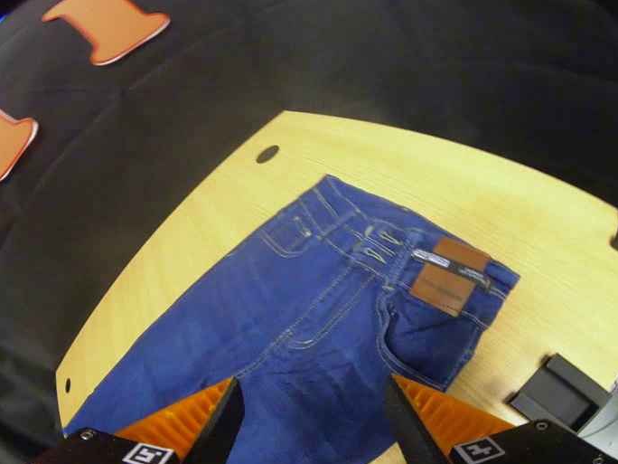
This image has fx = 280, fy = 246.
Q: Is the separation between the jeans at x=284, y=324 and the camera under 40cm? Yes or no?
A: Yes.
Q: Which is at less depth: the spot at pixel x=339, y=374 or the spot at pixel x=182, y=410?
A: The spot at pixel x=182, y=410.
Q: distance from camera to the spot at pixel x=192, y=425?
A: 7.3cm.
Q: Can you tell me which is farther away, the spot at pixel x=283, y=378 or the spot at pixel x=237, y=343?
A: The spot at pixel x=237, y=343.
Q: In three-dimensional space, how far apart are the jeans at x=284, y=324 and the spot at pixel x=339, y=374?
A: 7.3cm.
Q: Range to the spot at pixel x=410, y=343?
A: 17.8cm.
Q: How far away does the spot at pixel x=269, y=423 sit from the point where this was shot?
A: 16.7cm.
